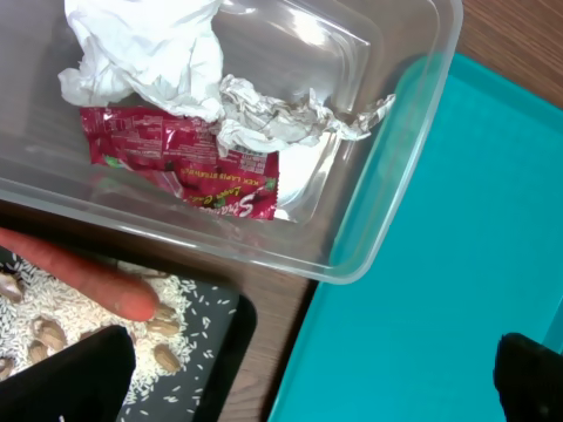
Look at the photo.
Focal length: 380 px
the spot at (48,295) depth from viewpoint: 30 centimetres
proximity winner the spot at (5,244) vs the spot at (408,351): the spot at (5,244)
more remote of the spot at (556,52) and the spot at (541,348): the spot at (556,52)
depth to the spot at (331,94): 31 centimetres
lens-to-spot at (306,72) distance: 30 centimetres
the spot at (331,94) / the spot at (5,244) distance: 25 centimetres
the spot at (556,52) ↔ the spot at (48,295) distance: 49 centimetres
